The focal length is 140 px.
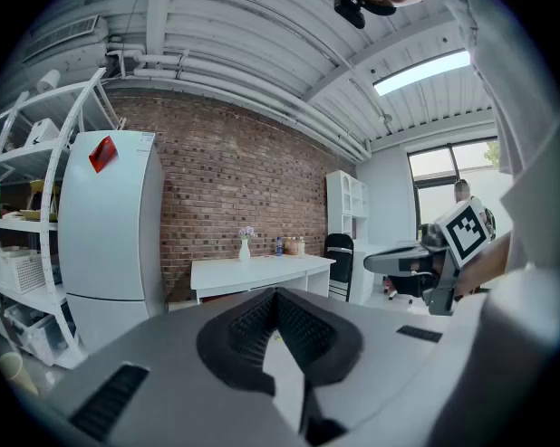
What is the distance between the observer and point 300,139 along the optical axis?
1.882 metres

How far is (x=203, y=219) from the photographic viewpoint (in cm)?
114.8

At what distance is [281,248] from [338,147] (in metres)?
2.137

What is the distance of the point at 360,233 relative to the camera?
2445 millimetres

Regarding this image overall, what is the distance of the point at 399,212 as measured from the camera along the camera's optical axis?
2.155 meters

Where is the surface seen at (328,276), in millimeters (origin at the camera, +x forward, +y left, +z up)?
(1261, -477, -522)

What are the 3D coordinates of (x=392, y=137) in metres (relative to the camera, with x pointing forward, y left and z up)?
(2.124, -2.386, 1.793)

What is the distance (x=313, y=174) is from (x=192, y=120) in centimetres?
170.8

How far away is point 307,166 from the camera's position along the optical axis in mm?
1925

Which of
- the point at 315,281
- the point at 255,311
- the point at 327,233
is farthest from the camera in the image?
the point at 327,233

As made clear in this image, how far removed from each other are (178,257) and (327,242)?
6.000 feet

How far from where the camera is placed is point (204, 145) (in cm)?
114.0

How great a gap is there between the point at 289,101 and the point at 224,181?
4.106 feet

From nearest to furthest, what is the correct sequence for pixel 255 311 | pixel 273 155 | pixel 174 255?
pixel 255 311
pixel 174 255
pixel 273 155

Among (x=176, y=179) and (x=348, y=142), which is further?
(x=348, y=142)

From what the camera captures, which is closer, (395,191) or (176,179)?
(176,179)

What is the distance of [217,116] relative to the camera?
1.201m

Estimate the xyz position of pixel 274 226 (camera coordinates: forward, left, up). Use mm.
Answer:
(1572, 68, -37)

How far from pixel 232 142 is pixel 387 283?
10.631ft

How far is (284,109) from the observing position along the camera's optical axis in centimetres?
140.7

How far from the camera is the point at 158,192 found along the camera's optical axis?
776mm

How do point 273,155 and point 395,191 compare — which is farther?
point 395,191

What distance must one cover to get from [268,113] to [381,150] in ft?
8.334
